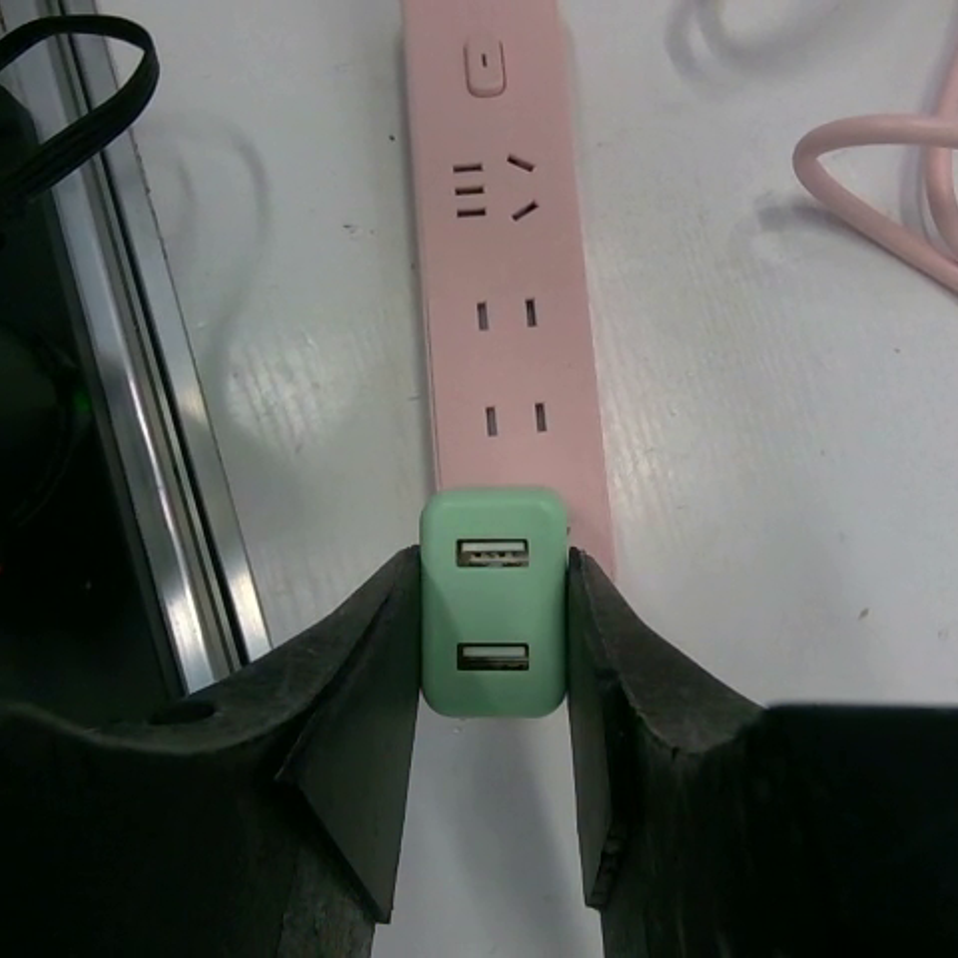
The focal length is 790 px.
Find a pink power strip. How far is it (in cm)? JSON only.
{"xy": [491, 134], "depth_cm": 21.1}
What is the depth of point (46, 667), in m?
0.208
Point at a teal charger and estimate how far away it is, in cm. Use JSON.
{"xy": [491, 543], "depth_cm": 13.6}
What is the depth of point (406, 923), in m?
0.066
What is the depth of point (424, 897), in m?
0.066
